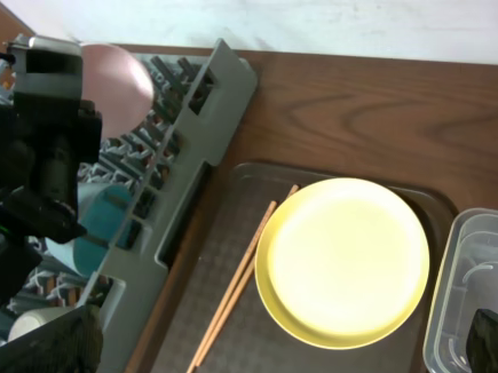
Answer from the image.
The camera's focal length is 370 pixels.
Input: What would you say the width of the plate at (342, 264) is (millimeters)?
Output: 185 mm
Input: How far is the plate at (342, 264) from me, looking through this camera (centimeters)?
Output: 40.7 cm
